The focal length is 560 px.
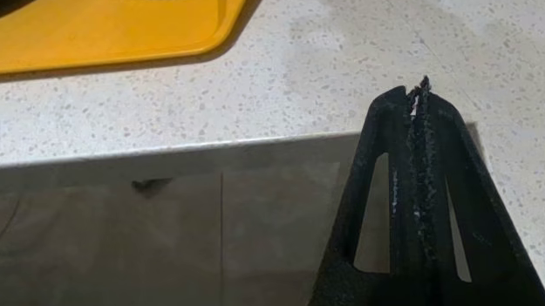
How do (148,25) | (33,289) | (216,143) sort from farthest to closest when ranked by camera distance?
(33,289)
(148,25)
(216,143)

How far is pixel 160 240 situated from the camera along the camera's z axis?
1.277m

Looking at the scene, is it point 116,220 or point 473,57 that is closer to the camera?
point 473,57

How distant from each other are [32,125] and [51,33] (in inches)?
2.94

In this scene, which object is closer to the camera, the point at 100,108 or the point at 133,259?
the point at 100,108

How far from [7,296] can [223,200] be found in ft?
1.530

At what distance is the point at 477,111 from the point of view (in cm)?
35.4

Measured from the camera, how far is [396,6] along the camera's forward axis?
0.401 meters

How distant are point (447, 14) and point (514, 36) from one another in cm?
5.0

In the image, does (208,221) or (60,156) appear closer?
(60,156)

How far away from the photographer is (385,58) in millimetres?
380

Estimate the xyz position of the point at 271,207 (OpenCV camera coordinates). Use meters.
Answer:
(0.005, 0.123, 1.293)

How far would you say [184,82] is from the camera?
38.8 cm

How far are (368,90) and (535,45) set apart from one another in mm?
125

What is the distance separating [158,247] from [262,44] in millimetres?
944

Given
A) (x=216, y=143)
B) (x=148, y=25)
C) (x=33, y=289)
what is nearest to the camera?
(x=216, y=143)

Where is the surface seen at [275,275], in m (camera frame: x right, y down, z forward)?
(0.013, 0.256, 1.210)

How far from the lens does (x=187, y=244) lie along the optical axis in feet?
4.152

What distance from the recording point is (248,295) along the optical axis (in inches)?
47.01

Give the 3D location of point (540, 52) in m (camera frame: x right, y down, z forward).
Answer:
(0.187, -0.070, 0.370)

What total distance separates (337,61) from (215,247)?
3.039 feet

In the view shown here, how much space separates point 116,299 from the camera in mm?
1213

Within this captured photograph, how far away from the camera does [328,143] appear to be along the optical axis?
0.363 metres
